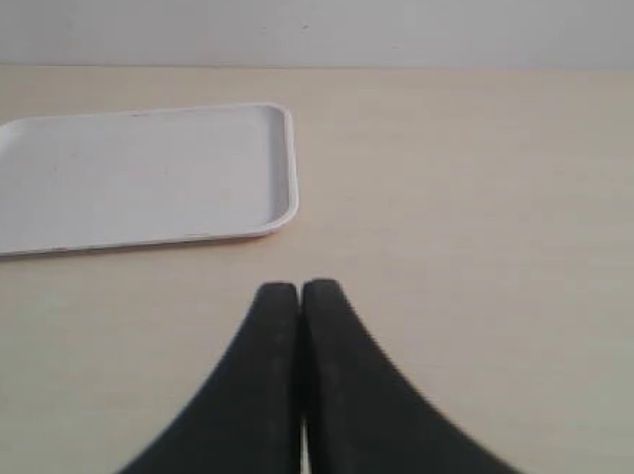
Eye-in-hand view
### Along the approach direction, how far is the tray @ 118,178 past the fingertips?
40.5 cm

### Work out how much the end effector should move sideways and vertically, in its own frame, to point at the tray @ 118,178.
12.7 cm left, then 14.9 cm down

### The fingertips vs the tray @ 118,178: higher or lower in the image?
lower

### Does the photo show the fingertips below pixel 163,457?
no

